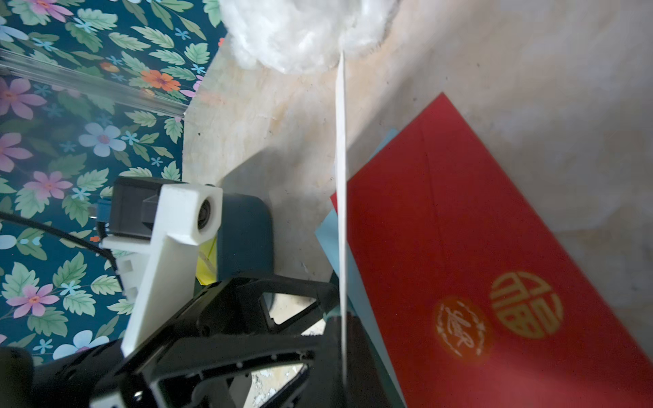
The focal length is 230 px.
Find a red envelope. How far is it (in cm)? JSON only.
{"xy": [500, 327], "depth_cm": 11.2}
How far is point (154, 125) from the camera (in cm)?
71.7
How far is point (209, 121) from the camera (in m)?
0.52
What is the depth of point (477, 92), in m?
0.13
